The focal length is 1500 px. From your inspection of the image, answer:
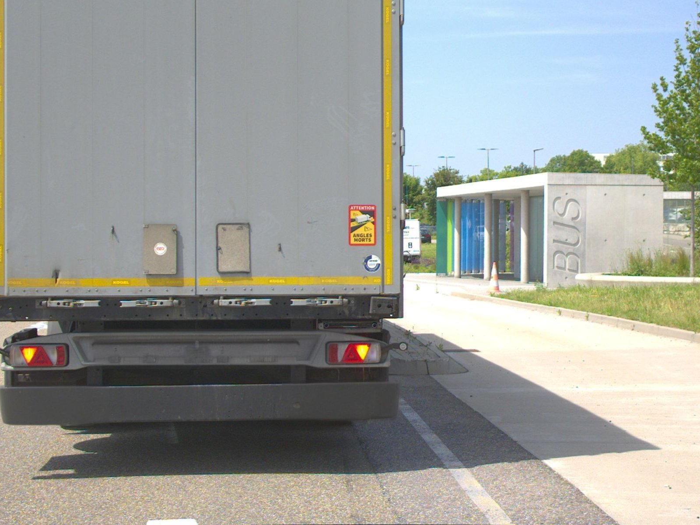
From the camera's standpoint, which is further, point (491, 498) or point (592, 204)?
point (592, 204)

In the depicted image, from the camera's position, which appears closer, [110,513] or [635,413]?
[110,513]

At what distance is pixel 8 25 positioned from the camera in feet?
29.1

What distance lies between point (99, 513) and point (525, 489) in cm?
248

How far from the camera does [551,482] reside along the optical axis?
29.9 ft

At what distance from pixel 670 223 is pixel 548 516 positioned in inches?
1317

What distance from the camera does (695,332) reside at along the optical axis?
21588mm

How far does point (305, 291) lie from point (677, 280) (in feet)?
83.1

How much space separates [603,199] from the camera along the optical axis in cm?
4028

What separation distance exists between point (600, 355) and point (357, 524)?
463 inches

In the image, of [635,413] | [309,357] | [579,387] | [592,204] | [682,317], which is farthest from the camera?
[592,204]

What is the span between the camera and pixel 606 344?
2095cm

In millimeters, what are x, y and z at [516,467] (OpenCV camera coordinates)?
(1080, 1316, 9695)

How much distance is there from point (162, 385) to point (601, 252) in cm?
3151

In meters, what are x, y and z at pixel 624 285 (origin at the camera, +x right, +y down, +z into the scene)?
(6.26, 0.51, 34.08)

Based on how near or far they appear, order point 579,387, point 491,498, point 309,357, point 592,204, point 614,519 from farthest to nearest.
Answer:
1. point 592,204
2. point 579,387
3. point 309,357
4. point 491,498
5. point 614,519

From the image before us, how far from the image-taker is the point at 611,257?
40372 mm

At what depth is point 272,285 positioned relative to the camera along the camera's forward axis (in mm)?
8965

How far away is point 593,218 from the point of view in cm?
4026

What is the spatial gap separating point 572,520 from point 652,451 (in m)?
2.87

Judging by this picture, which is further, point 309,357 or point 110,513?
point 309,357

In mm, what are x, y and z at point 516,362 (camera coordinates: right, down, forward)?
(2026, 1213, 18239)

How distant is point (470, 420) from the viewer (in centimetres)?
1232
